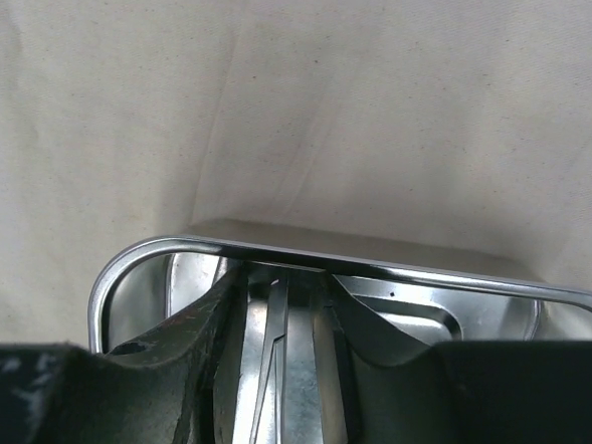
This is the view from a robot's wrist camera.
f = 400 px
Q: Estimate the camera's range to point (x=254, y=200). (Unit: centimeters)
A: 14.3 cm from the camera.
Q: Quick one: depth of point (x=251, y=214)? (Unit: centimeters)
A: It's roughly 14.5 cm from the lens.
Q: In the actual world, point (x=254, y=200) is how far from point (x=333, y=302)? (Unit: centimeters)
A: Around 5.3 cm, point to point.
